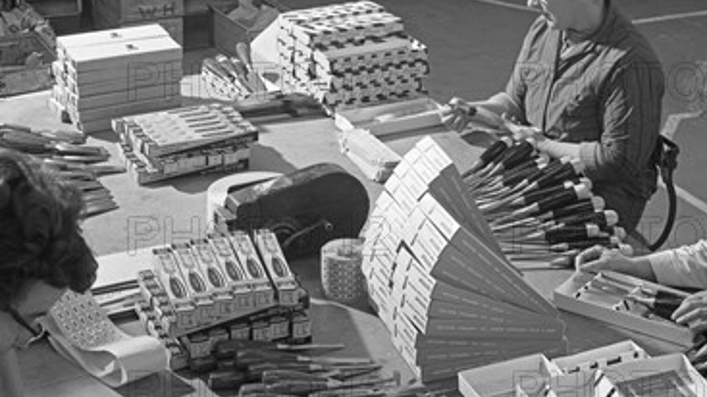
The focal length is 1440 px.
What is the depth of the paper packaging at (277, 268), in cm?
421.5
